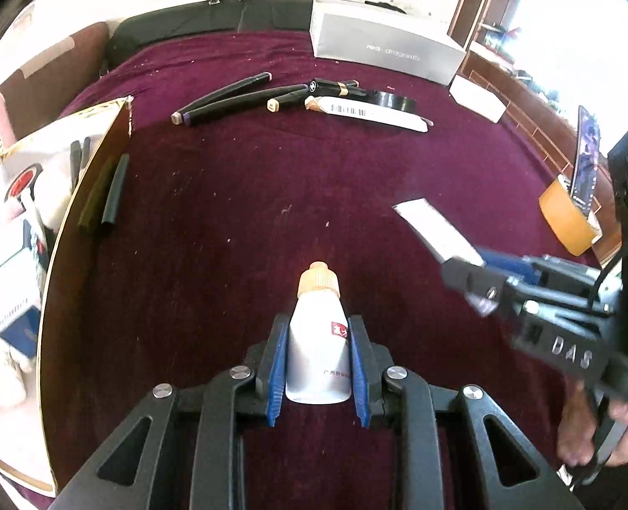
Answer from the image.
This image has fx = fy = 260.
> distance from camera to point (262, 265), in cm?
From the viewpoint of this photo, point (262, 265) is 14.5 cm away.
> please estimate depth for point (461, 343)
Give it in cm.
Relative to the camera, point (461, 343) sits at a depth of 13.5 cm.
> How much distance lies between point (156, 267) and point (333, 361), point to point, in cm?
The estimated distance from point (333, 361) to point (156, 267) is 11.6 cm.
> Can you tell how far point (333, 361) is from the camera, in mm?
Point (333, 361) has a depth from the camera of 94 mm.
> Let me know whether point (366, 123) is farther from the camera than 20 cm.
yep
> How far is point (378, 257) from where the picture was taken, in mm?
From where the picture was taken, point (378, 257) is about 159 mm away.
